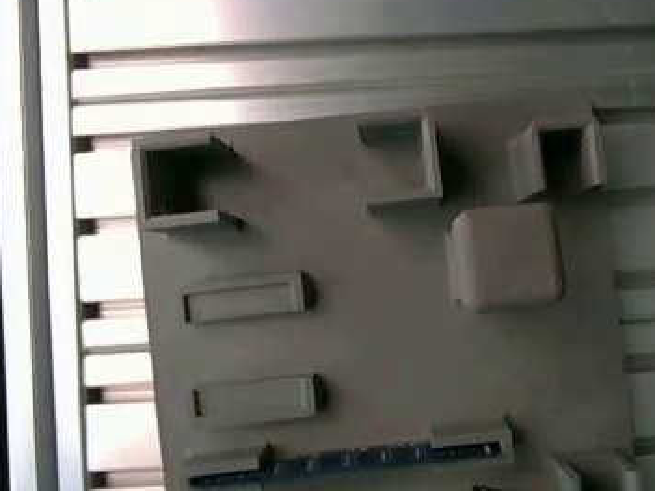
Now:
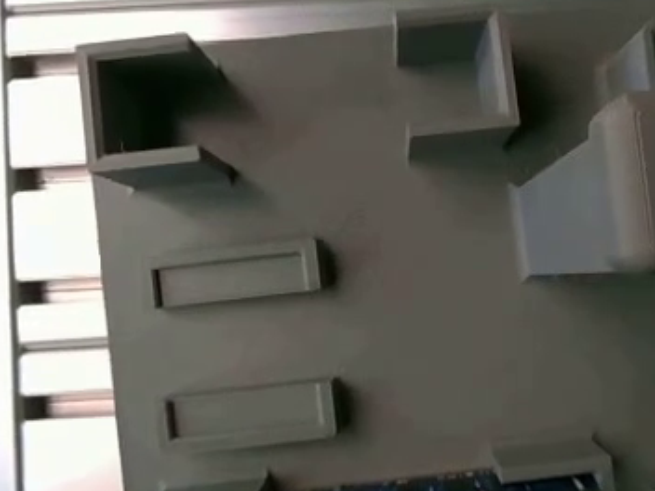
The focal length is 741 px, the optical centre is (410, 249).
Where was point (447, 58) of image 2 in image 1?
[399, 139]
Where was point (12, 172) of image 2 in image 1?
[77, 222]
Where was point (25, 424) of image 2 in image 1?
[87, 408]
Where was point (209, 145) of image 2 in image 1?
[224, 207]
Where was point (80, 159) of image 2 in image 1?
[128, 213]
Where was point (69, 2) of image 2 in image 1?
[119, 95]
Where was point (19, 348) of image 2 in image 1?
[83, 352]
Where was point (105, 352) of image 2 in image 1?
[147, 354]
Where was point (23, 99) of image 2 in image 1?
[85, 168]
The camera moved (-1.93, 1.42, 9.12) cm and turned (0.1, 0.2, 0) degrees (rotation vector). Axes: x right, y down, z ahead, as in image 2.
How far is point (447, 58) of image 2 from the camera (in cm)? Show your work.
Match in image 1: (399, 139)
Lens distortion: small
Without the rotation = (399, 139) rotated by (-0.1, -0.2, 0) degrees = (396, 140)
Disparity in y = 140 - 58 = 82 px
Pixels from centre = 140 - 249 = -109 px
Depth = (focal length * move down - pixels from centre * move ahead) / disparity = (741 * 1.42 - (-109) * 9.12) / 82 = (1052.22 - (-994.08)) / 82 = 2046.3 / 82 = 25.0 cm
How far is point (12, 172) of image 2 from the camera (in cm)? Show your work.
Match in image 1: (77, 222)
Lens distortion: small
Without the rotation = (77, 222) rotated by (-0.1, -0.2, 0) degrees = (74, 223)
Disparity in x = 74 - 12 = 62 px
Pixels from centre = 74 - 410 = -336 px
Depth = (focal length * move right - pixels from centre * move ahead) / disparity = (741 * (-1.93) - (-336) * 9.12) / 62 = (-1430.13 - (-3064.32)) / 62 = 1634.19 / 62 = 26.4 cm
